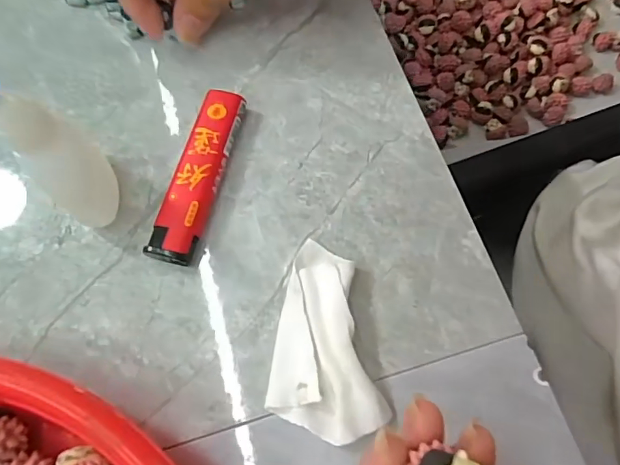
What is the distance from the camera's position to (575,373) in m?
0.28

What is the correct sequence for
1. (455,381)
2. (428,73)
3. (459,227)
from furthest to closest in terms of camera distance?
(428,73) → (459,227) → (455,381)

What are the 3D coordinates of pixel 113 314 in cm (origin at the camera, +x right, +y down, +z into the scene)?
(-7.7, 3.2, 18.5)

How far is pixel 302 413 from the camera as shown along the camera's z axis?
0.17 meters

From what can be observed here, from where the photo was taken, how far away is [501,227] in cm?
41.8

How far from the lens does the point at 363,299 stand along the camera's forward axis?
0.18 metres

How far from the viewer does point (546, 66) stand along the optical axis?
0.49 m

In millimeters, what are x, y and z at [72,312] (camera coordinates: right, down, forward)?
(-93, 31, 186)

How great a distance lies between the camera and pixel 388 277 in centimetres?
18.7

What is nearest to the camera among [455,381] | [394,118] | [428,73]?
[455,381]

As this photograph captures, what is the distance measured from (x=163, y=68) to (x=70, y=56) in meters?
0.05

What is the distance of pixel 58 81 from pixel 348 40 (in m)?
0.14

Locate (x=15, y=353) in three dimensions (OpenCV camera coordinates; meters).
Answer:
(-0.113, 0.046, 0.181)

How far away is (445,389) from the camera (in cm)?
17.2

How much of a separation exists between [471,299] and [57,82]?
0.21 meters

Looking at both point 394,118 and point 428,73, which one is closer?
point 394,118

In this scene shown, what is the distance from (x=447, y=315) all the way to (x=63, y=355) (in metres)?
0.15

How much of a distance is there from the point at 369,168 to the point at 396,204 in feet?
0.07

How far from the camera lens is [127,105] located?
0.22 meters

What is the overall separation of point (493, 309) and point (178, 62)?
0.18 metres

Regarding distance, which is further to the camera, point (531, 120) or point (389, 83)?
point (531, 120)

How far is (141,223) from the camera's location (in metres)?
0.20

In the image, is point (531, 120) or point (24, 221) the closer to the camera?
point (24, 221)
